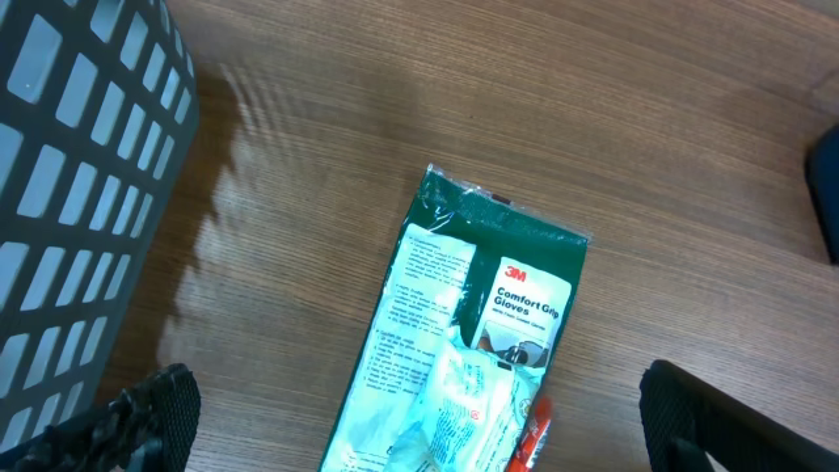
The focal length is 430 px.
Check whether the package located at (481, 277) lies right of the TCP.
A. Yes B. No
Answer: A. Yes
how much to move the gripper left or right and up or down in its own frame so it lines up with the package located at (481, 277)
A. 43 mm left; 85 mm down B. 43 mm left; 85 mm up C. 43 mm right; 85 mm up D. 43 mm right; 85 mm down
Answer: D. 43 mm right; 85 mm down
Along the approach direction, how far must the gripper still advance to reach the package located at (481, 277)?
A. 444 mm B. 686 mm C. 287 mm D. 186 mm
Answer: D. 186 mm
